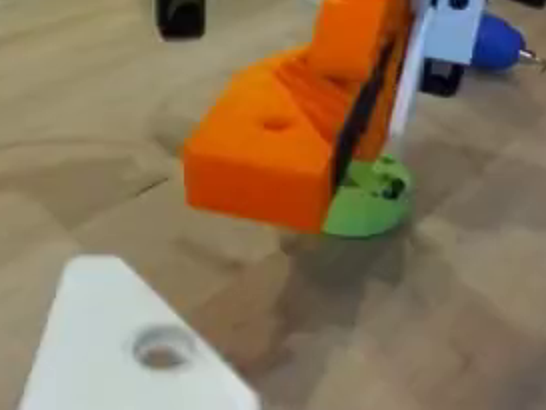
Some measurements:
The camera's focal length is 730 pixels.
The estimated depth of the bare white holder at column 149, row 385 from the camera is 98 mm.
Looking through the camera, point column 11, row 215 is about 408 mm away.
Judging by eye, point column 489, row 327 is 389 mm from the camera.
